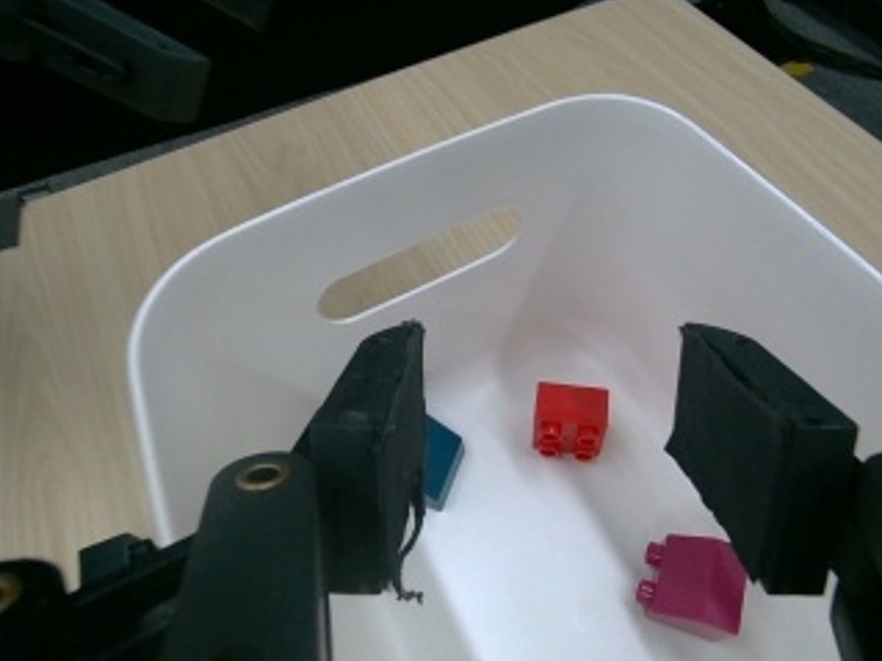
Work out how far the blue block at (443, 457) is from the camera's viewpoint. 0.266 m.
Determine whether the red block at (570, 413) is wider than 0.045 m. Return a boolean. False
Straight-line distance, the red block at (570, 413) to the blue block at (443, 457)? 0.059 m.
If I'm looking through this camera, how far away is the magenta block at (695, 584)? 0.225 m.
What's the depth of the red block at (570, 413) in this frame? 0.259 m.
